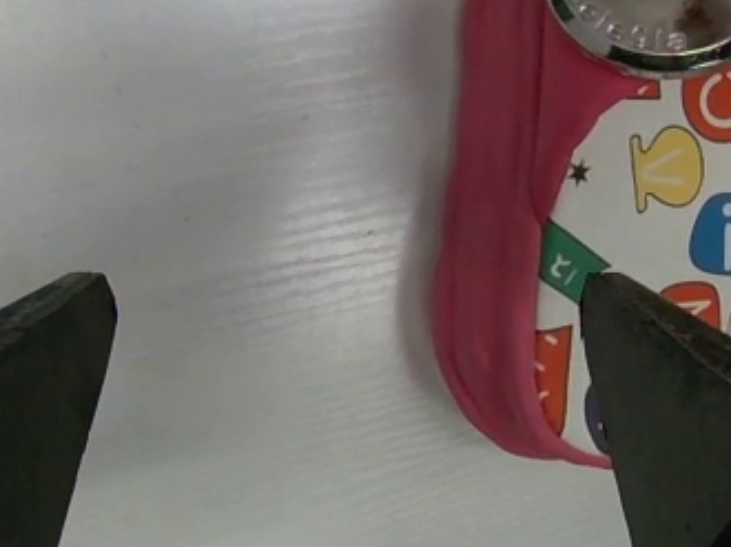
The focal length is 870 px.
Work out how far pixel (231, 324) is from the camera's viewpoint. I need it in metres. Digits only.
0.223

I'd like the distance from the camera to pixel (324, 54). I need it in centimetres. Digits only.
21.3

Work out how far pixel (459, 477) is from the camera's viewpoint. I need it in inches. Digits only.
10.2

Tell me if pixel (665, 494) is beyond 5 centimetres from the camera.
yes

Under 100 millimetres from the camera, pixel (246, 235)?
no

